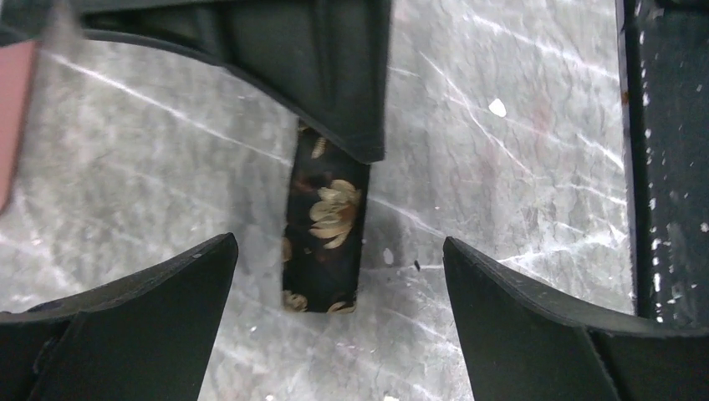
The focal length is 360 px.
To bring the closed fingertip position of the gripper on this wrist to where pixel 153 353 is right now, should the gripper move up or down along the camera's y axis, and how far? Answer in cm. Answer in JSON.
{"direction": "down", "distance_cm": 2.0}

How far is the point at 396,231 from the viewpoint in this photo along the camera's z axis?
0.20m

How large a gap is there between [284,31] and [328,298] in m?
0.11

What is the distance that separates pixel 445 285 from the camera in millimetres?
195

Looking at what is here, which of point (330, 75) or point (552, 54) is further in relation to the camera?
point (552, 54)

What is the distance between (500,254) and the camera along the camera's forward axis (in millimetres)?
198

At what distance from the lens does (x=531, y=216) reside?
200mm

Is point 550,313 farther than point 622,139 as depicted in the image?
No

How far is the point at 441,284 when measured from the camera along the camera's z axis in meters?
0.20

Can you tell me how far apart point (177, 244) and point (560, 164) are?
220 mm

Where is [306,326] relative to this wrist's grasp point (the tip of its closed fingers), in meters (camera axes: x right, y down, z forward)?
(-0.019, 0.049, 0.043)

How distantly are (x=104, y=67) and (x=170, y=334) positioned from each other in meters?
0.19

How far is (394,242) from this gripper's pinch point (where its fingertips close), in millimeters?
57

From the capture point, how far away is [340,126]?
0.504 feet

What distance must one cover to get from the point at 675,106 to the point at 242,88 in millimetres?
252

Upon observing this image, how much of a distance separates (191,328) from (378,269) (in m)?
0.11

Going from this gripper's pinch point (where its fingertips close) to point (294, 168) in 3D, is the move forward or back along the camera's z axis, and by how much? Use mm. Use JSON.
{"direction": "forward", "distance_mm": 23}

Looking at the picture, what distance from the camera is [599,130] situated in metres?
0.21

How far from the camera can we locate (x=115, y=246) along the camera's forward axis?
19.8cm

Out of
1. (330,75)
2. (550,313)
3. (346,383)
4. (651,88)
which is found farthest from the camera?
(651,88)

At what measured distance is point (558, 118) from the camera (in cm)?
20.8

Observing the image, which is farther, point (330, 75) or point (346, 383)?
point (346, 383)

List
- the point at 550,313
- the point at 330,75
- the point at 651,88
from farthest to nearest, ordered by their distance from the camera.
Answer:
1. the point at 651,88
2. the point at 330,75
3. the point at 550,313

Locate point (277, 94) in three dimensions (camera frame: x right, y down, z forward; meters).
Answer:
(-0.030, -0.042, 0.141)

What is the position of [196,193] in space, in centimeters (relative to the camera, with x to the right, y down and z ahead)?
(-8.9, -0.5, 20.2)

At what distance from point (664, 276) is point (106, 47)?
346mm

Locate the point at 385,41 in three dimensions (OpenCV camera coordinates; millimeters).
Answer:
(12, -60, 134)
